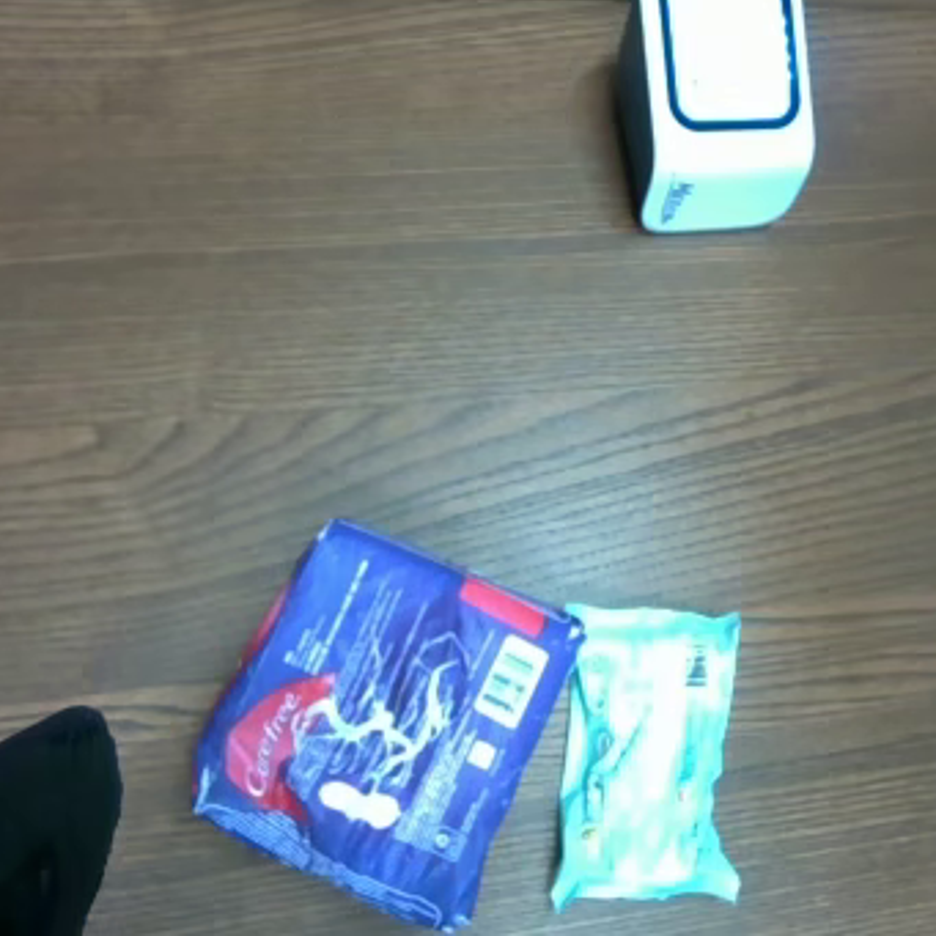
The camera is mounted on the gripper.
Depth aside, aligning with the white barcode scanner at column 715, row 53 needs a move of 7.3 cm right and 5.2 cm up.
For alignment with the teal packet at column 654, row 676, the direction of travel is right.
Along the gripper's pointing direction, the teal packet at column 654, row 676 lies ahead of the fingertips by 24.4 cm.
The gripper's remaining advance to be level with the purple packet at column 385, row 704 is 19.4 cm.
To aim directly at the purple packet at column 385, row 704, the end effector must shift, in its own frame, down.
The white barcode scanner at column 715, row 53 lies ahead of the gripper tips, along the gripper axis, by 42.0 cm.
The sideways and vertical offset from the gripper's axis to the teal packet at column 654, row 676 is 3.8 cm right and 19.8 cm down.
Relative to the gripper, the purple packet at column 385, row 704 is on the left.
